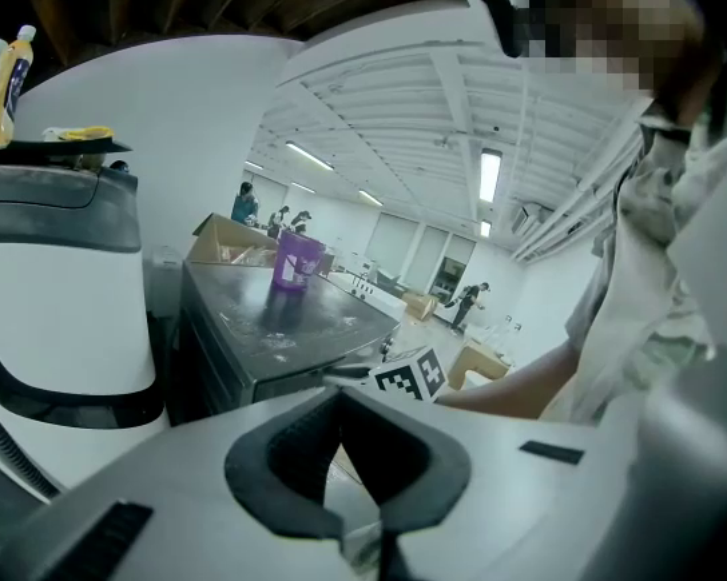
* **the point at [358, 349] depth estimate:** 46.8 cm.
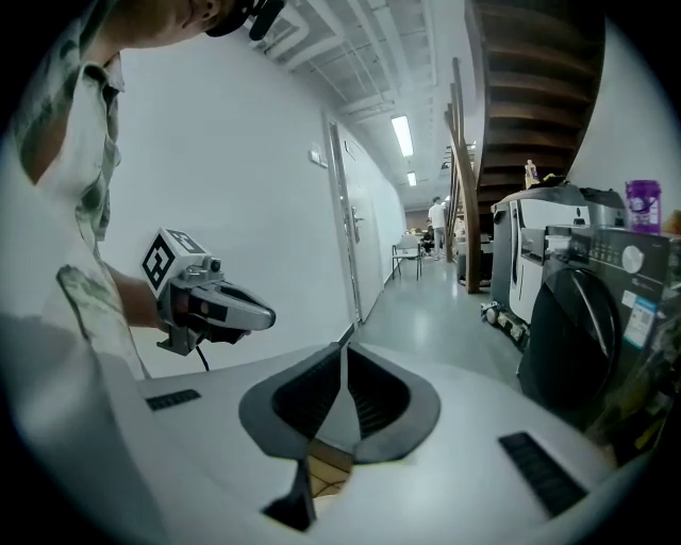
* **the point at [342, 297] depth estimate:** 138.0 cm.
